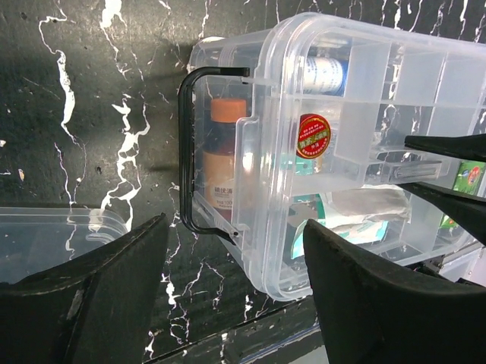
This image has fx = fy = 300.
Query: To crop the lid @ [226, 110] out of this picture while leaving the green packet @ [469, 174] in, which edge, left or right, should the crop come from?
Result: left
Query: If a laser pointer's dot moved from the lid to the green packet @ [469, 174] on a screen displaying this picture, would it travel right or left?
Result: right
